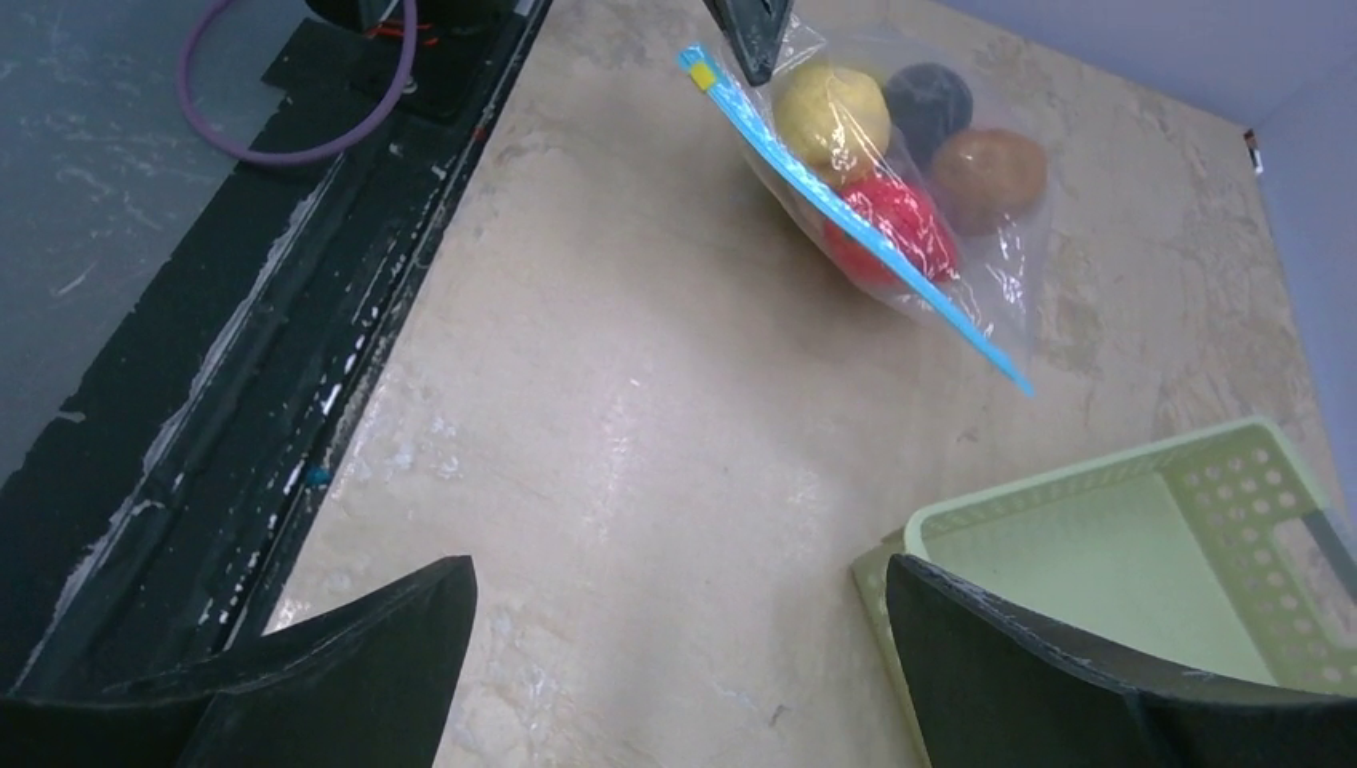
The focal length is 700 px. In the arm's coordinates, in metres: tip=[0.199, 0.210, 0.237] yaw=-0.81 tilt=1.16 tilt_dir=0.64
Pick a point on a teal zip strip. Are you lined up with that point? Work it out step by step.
Teal zip strip: pixel (700, 64)
Going straight down, the gripper lands at: (560, 640)
Error right in the image ≈ 0.041 m
Error up in the image ≈ 0.279 m
Image right, in the arm's axes = (cos(yaw), sin(yaw)) = (cos(-0.81), sin(-0.81)) = (0.689, -0.724)
Image up, in the arm's axes = (-sin(yaw), cos(yaw)) = (0.724, 0.689)
Move = error right · image right + error up · image up = 0.041 · (0.689, -0.724) + 0.279 · (0.724, 0.689) = (0.230, 0.163) m
New position = tip + move = (0.199, 0.210) + (0.230, 0.163) = (0.429, 0.373) m
Length of the move = √(0.230² + 0.163²) = 0.282 m
Lined up (within 0.02 m)? 0.282 ≥ 0.02, so no
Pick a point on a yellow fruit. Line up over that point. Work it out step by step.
Yellow fruit: pixel (831, 116)
Going straight down, the gripper lands at: (560, 640)
Error right in the image ≈ 0.130 m
Error up in the image ≈ 0.290 m
Image right, in the arm's axes = (cos(yaw), sin(yaw)) = (cos(-0.81), sin(-0.81)) = (0.689, -0.724)
Image up, in the arm's axes = (-sin(yaw), cos(yaw)) = (0.724, 0.689)
Move = error right · image right + error up · image up = 0.130 · (0.689, -0.724) + 0.290 · (0.724, 0.689) = (0.300, 0.106) m
New position = tip + move = (0.199, 0.210) + (0.300, 0.106) = (0.499, 0.316) m
Length of the move = √(0.300² + 0.106²) = 0.318 m
Lined up to begin with (within 0.02 m)? 0.318 ≥ 0.02, so no
